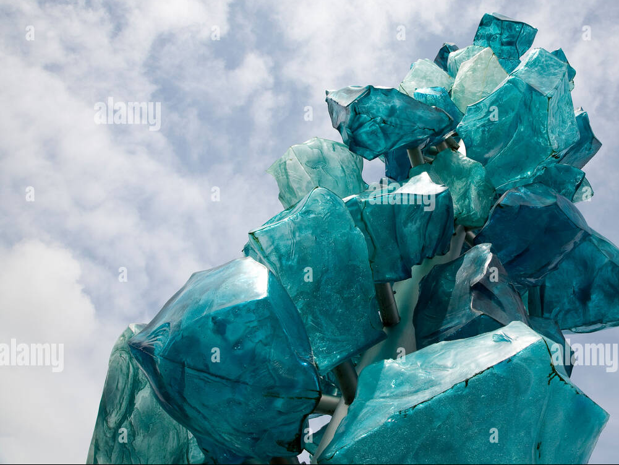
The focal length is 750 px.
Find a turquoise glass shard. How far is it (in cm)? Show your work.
Pixel: (468, 407)
Edge pixels: (340, 423), (593, 402)
Span in pixels = sqrt((593 - 340)**2 + (423 - 402)**2) = 254 px
Real span ~ 95.0 cm
Distance = focal length * real span / span in pixels = 750 * 95.0 / 254 = 280.5 cm
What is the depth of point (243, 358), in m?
2.785
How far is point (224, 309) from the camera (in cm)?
281.9
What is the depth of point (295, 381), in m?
2.834
